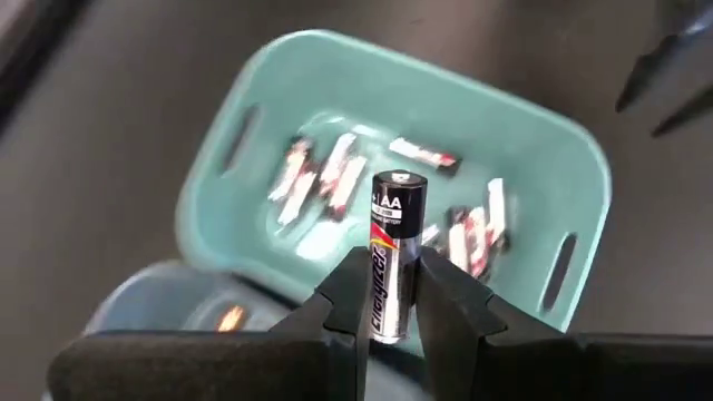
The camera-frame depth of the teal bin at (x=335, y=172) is 258 mm.
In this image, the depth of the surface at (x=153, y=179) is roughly 282 mm.
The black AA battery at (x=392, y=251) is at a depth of 100 mm.
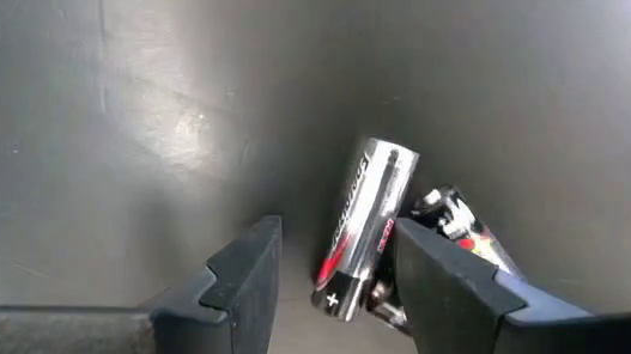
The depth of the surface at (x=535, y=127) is 118 mm.
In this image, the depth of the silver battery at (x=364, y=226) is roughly 107 mm.
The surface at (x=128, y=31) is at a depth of 110 mm.
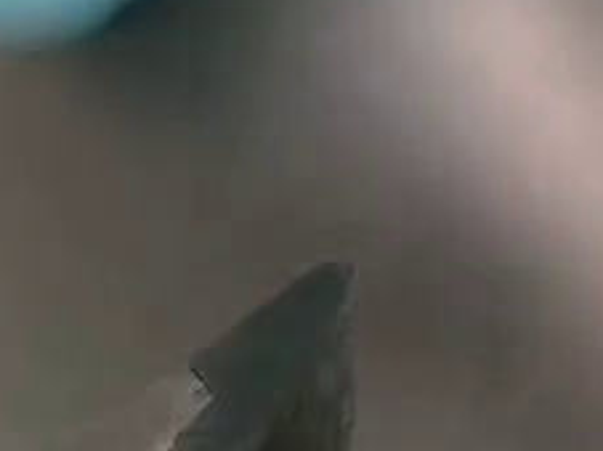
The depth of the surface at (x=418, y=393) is 204 mm.
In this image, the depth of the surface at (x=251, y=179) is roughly 207 mm.
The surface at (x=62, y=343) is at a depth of 213 mm.
